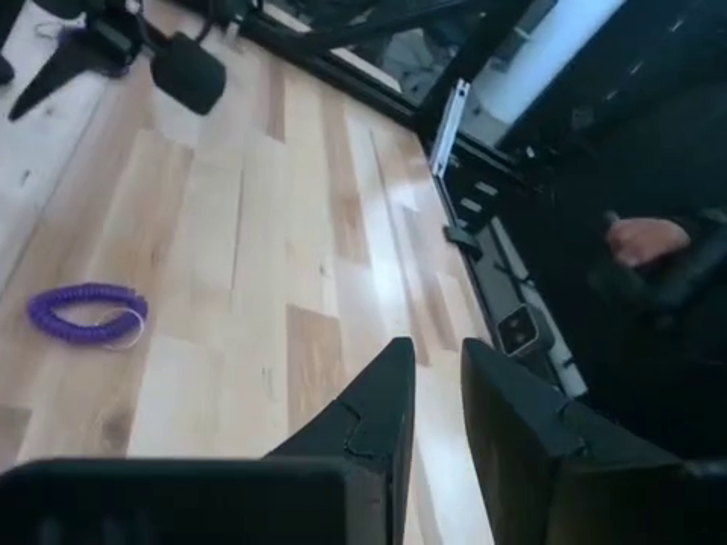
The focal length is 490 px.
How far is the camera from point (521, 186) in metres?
0.895

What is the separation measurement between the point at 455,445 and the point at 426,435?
0.095 feet

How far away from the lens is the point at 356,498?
0.122 feet

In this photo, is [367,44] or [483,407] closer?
[483,407]

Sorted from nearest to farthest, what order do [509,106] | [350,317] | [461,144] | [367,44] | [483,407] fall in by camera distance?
1. [483,407]
2. [350,317]
3. [367,44]
4. [461,144]
5. [509,106]

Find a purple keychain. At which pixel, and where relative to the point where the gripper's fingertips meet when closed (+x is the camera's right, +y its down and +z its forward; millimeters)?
(87, 314), offset (-178, 4, 187)

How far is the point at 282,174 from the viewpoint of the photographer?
504mm

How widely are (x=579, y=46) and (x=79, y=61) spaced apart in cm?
313.2

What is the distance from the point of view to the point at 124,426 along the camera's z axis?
266mm

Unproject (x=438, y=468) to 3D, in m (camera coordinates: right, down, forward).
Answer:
(0.057, 0.148, 0.364)

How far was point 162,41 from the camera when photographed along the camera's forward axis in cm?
31.0

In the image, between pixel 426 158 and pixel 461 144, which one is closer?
pixel 426 158

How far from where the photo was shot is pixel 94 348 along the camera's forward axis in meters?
0.284

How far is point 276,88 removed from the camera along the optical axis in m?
0.624

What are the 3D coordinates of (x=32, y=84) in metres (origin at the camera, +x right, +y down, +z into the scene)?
(-0.197, -0.113, 0.305)

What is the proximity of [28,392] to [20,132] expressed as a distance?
20.3cm

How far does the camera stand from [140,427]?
26.9 centimetres

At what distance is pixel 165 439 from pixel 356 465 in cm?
27.0
